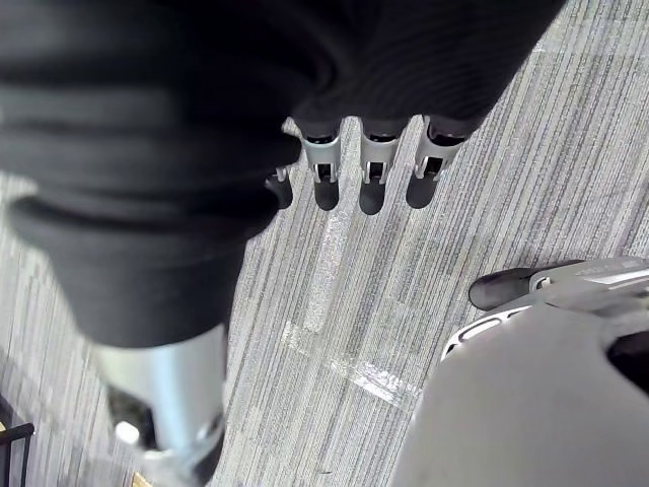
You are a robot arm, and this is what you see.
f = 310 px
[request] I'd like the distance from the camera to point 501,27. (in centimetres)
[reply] Looks like 6.2 centimetres.
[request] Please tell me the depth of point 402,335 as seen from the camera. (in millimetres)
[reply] I'd estimate 624 millimetres.
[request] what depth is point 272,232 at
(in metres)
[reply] 0.728 metres or so.
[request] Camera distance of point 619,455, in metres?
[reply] Its depth is about 0.107 metres.
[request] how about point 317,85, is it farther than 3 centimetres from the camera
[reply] Yes.
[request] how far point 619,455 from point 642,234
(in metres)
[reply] Looks like 0.566 metres.
